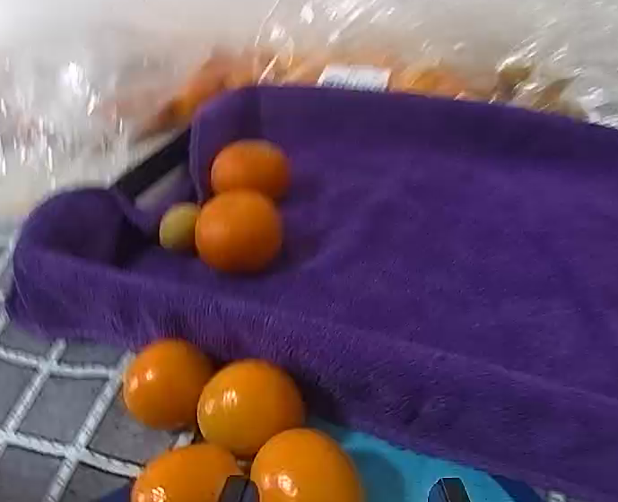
Is the distance from the camera to the surface at (555, 266) smaller than the distance from the camera to the surface at (131, 439)? -> No.
Would you say the surface at (378, 192) sits under 10 cm away from the camera? -> No.
How far from the surface at (69, 17) is the surface at (507, 14)? [centimetres] -> 44.9
Along the viewing direction, how far away is the surface at (579, 30)? [centimetres] -> 33.3
Quick one: how much further out is the surface at (69, 17) than the surface at (456, 319)? [centimetres] -> 33.0
Judge whether the surface at (507, 14) lies more than 30 cm away from the camera. -> Yes.
What's the length of the vector from the surface at (131, 439) to the surface at (579, 30)? [centimetres] -> 36.8
